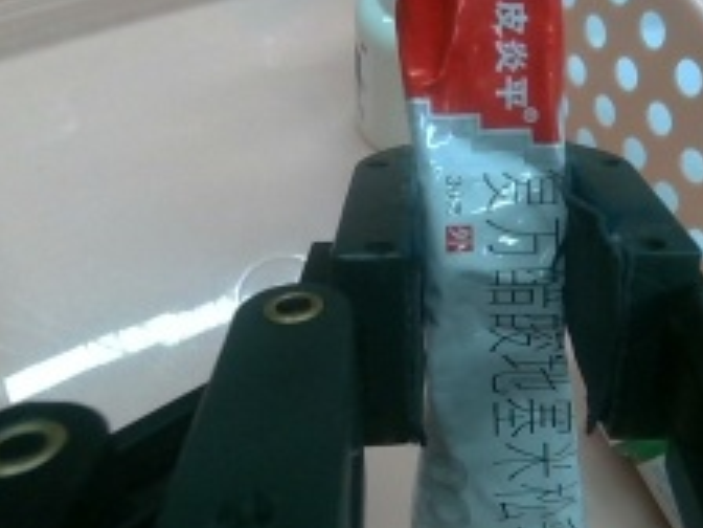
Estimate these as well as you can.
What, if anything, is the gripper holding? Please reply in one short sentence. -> The gripper is holding a red and white tube with Chinese writing on it.
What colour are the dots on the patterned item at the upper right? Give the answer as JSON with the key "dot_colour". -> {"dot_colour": "white"}
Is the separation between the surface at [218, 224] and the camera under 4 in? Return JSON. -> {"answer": false}
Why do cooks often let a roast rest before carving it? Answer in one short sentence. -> Resting helps the meat hold on to its juices when it is cut.
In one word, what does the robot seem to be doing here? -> Grasping
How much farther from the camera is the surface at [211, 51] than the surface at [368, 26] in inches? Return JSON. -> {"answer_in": 2.3}
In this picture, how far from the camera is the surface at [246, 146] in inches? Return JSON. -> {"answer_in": 8.6}
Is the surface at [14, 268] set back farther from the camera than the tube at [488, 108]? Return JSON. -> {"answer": true}
